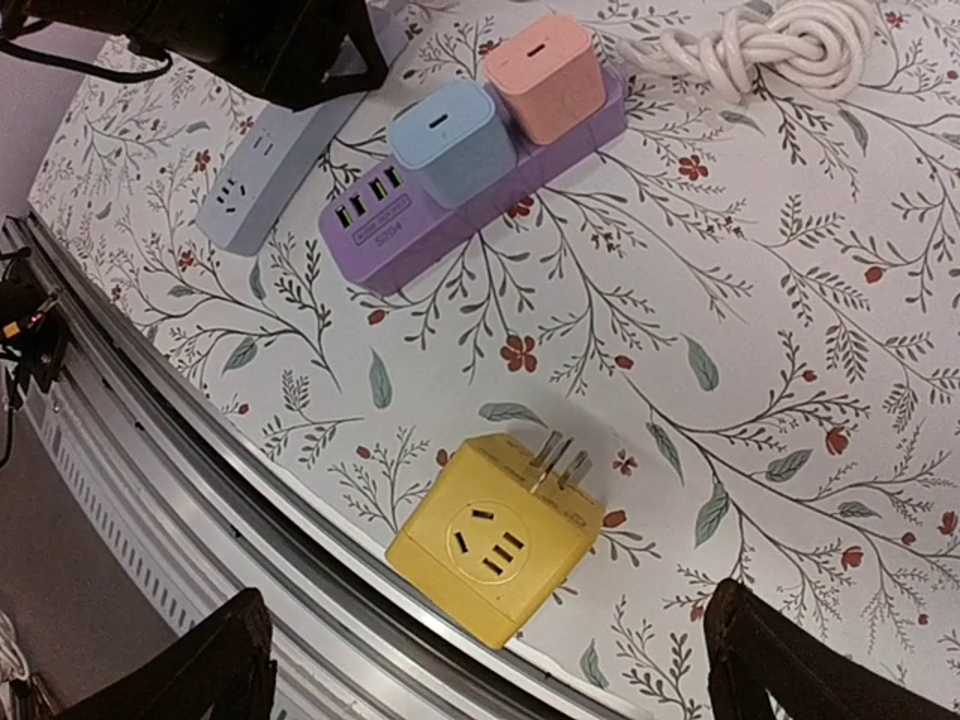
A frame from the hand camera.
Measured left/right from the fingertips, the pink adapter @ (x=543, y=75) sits 1 in right.
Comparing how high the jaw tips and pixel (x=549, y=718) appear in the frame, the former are higher.
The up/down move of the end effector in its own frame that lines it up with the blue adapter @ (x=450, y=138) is 3 in up.
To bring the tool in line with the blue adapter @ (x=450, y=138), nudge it left.
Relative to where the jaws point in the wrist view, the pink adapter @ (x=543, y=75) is 4 in up.
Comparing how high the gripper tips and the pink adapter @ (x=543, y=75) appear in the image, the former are lower.
